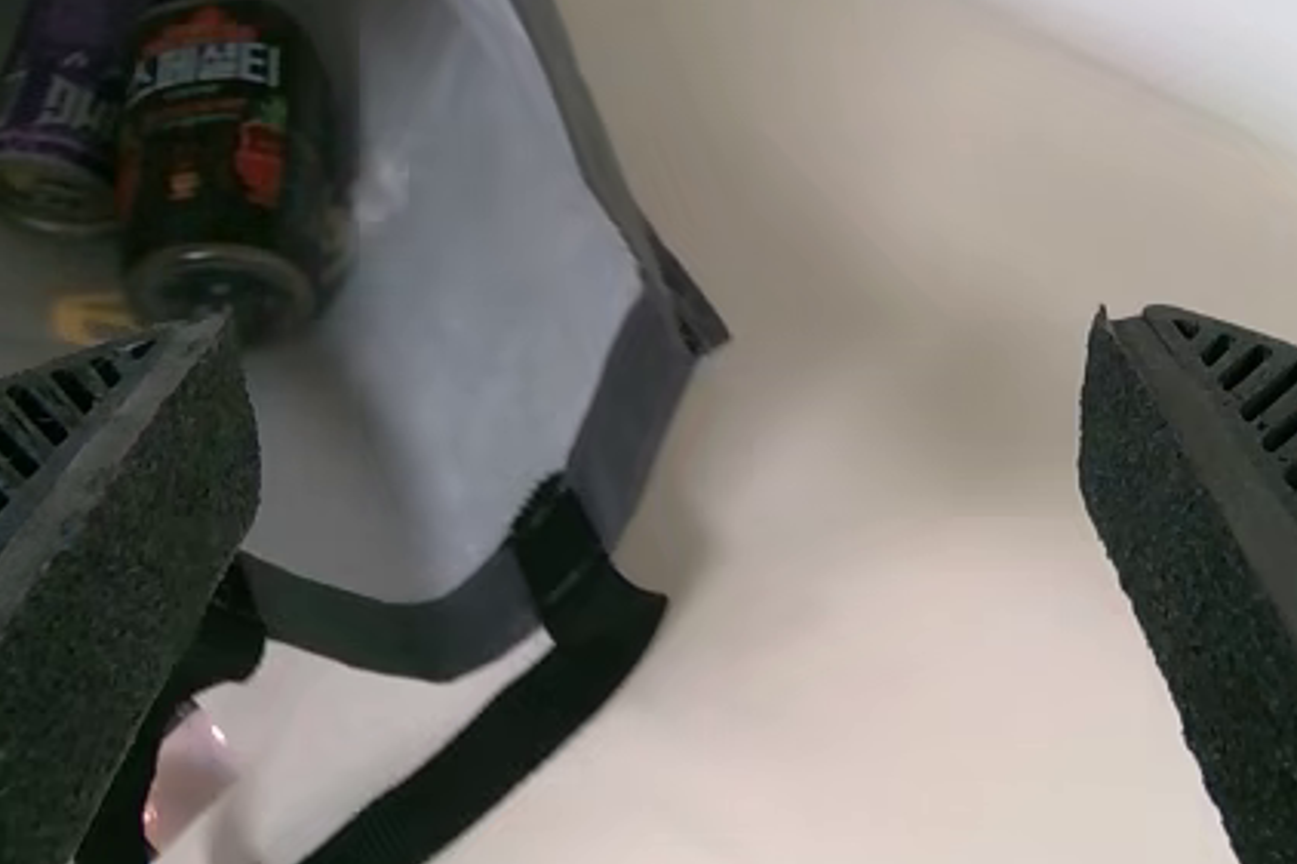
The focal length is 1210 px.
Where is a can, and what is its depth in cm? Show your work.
Location: (232, 207)
Endpoints: (121, 153), (333, 140)
Size in pixels = √((333 - 121)² + (153 - 140)²) = 212 px
Real size ≈ 7.2 cm
Depth = focal length × real size / size in pixels = 1210 × 7.2 / 212 = 41.1 cm
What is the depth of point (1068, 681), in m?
0.34
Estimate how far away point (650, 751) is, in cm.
34.5
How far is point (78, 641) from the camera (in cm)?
8.2
